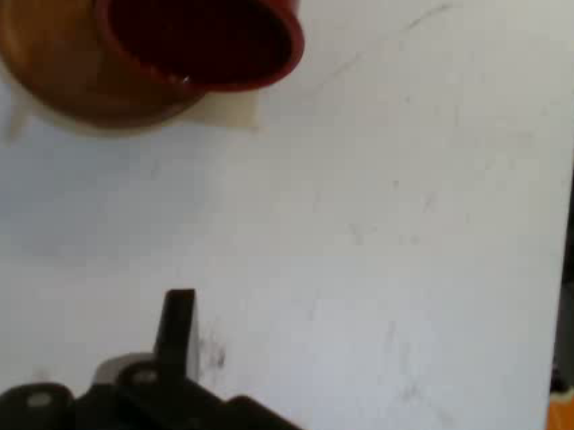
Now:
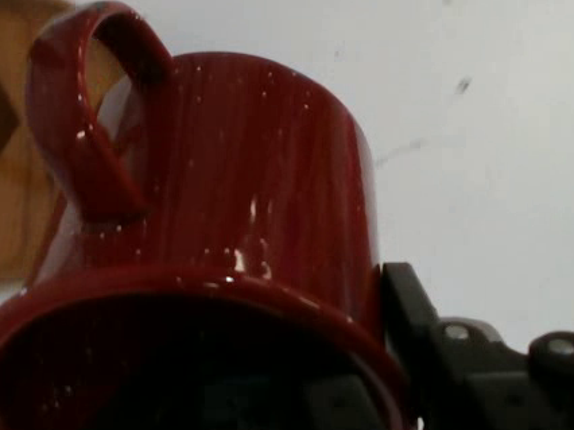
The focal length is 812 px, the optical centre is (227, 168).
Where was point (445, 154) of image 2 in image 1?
[463, 11]
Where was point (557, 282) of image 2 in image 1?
[554, 104]
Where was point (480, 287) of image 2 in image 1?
[494, 111]
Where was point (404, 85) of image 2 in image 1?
out of view
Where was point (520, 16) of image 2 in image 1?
out of view
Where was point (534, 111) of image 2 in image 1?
out of view
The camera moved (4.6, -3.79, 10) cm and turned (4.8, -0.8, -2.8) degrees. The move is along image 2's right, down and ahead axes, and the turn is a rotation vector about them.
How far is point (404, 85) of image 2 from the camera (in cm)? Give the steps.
In image 1: out of view, so can't triangulate
Depth ≈ 40.1 cm
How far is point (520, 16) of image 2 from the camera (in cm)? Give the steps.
In image 1: out of view, so can't triangulate
Depth ≈ 41.9 cm
